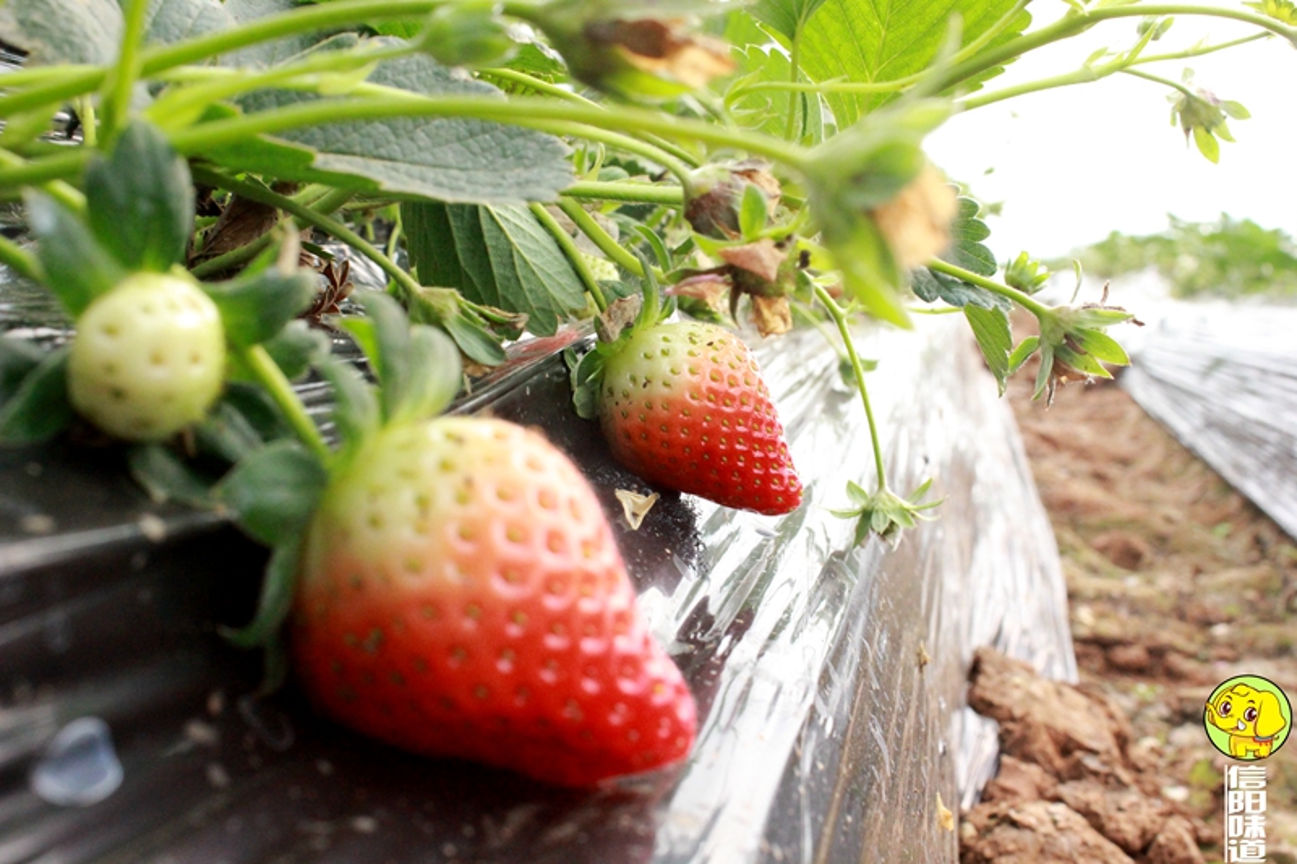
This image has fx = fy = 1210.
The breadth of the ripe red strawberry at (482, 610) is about 3.5cm.
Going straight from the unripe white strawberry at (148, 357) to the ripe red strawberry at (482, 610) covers 4.2cm.
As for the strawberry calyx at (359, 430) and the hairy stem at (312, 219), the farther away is the hairy stem.
